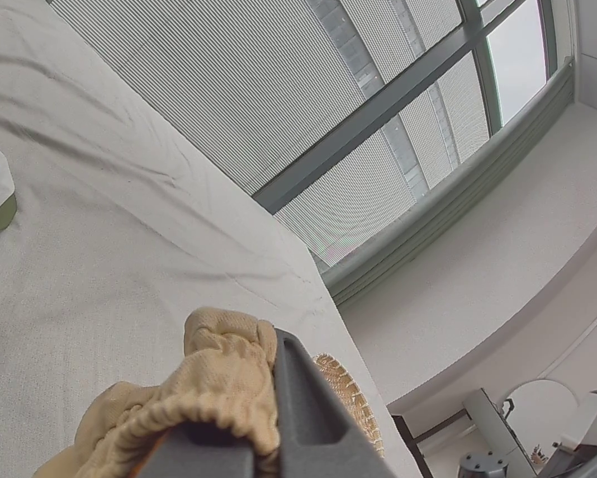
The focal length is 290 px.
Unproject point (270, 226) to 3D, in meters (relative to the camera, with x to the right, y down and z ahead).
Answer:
(-0.126, -0.056, 1.335)

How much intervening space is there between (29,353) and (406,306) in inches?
80.44

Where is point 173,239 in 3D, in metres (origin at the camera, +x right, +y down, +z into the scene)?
(-0.254, 0.007, 0.561)

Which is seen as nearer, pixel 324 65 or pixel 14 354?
pixel 14 354

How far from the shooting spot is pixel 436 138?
1627mm

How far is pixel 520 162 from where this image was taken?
1.921 metres

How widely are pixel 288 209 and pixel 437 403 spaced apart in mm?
1898

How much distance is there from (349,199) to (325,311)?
71.5cm

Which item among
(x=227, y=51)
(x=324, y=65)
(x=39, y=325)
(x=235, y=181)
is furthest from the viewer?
(x=235, y=181)

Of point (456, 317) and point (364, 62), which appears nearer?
point (364, 62)

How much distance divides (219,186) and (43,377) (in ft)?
2.994

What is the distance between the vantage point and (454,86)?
4.726 ft

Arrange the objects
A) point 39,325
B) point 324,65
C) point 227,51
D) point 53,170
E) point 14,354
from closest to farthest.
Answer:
point 14,354, point 39,325, point 53,170, point 227,51, point 324,65

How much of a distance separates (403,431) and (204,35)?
110.85 inches

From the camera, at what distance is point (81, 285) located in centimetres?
30.8

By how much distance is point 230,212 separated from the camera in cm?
96.7

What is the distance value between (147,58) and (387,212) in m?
1.602

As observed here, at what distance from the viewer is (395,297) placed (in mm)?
2027

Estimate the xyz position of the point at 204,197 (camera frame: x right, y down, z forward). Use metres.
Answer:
(-0.287, -0.124, 0.847)

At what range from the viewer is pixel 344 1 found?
3.344 feet

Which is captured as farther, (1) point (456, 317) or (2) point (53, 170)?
(1) point (456, 317)

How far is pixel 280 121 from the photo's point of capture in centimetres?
130.8

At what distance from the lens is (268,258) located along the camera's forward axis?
1.014 meters
